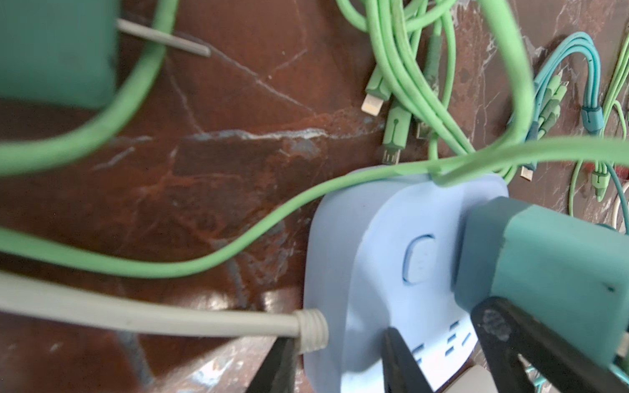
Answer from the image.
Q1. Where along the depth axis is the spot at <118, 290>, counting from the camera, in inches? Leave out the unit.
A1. 3.1

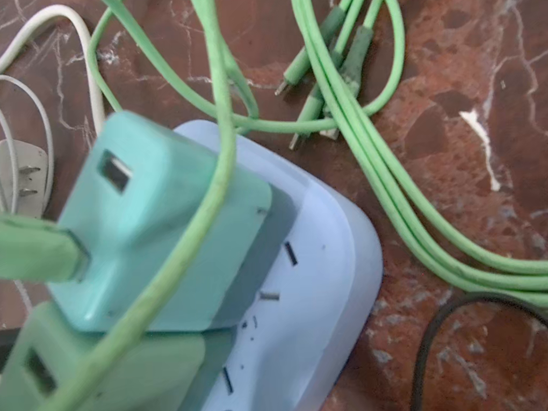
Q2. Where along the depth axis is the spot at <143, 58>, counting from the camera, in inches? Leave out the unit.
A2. 8.5

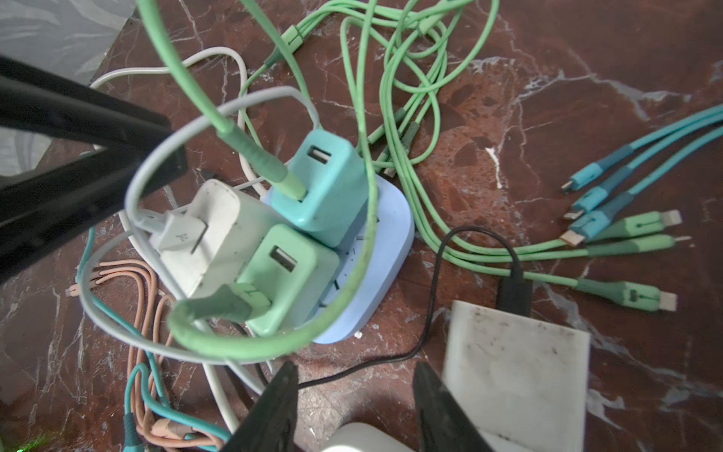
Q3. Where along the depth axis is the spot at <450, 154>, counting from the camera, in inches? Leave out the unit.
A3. 6.8

